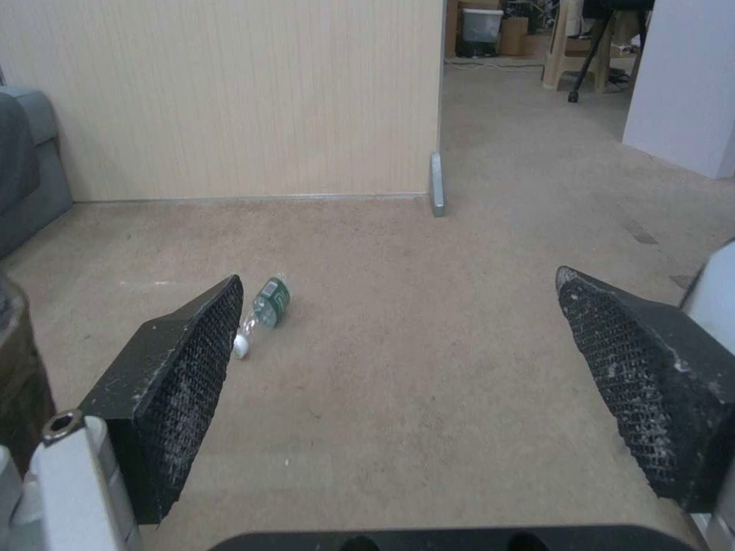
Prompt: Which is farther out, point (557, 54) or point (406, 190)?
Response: point (557, 54)

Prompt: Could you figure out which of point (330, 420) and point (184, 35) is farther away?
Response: point (184, 35)

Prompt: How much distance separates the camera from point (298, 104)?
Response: 115.3 cm

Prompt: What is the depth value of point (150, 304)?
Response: 87.1 cm

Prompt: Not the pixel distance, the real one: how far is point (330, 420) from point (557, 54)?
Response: 248.5 cm

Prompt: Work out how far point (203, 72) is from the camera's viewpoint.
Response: 112.5 cm

